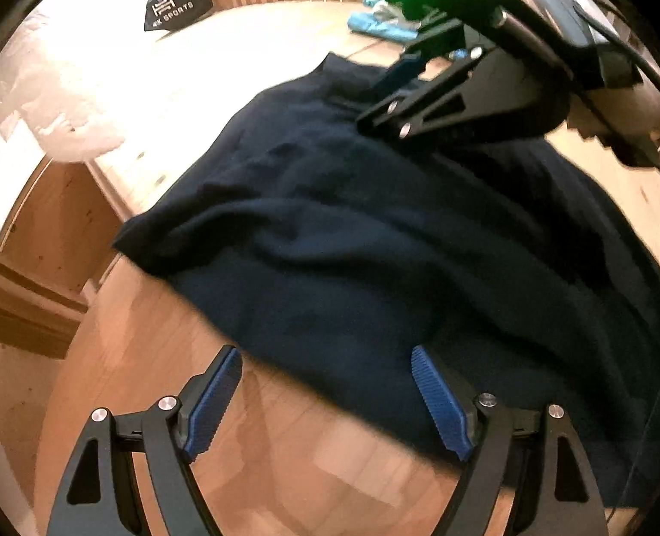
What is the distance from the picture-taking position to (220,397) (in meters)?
0.08

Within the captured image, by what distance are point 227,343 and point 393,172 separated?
0.13 meters

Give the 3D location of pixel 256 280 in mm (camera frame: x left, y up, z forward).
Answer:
(38, -7, 133)

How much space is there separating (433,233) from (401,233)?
1.7 centimetres

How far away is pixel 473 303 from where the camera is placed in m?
0.12

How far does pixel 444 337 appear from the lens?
4.67 inches

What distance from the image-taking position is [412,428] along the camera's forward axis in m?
0.10

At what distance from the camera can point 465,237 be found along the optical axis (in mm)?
130

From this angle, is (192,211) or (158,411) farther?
(192,211)

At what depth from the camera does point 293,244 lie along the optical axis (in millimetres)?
134

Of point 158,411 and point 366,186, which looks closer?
point 158,411

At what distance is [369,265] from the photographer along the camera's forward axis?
5.05 inches

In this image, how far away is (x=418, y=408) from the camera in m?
0.11

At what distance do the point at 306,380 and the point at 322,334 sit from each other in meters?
0.02

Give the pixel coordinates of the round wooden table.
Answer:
(286, 478)

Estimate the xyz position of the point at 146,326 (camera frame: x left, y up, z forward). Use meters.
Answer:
(0.111, -0.035, 0.131)

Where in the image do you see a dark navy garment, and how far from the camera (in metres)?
[372, 242], 0.130 metres

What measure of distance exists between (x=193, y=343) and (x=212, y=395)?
6.0cm
